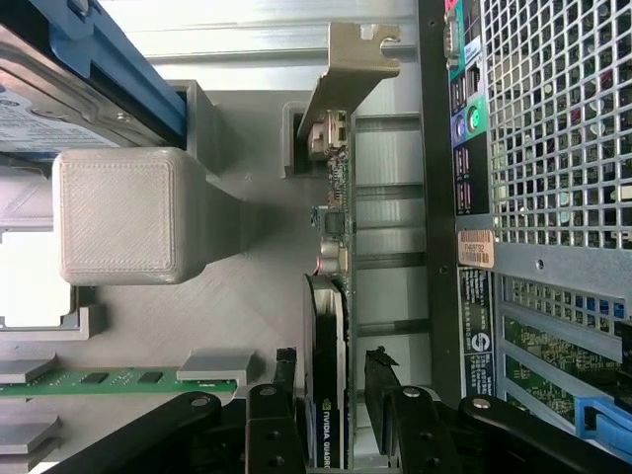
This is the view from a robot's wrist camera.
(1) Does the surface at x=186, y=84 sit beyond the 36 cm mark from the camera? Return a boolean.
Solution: false
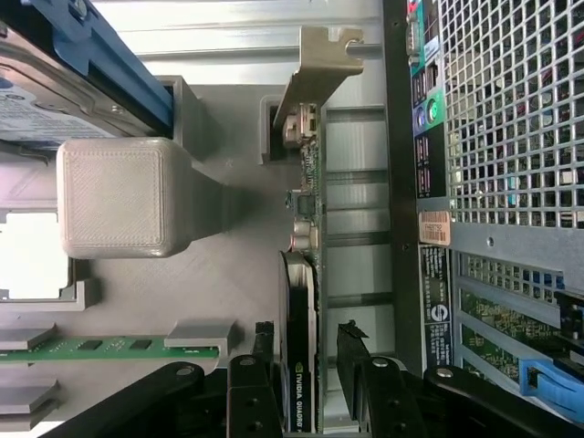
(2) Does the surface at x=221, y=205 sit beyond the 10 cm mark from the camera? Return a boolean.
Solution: true
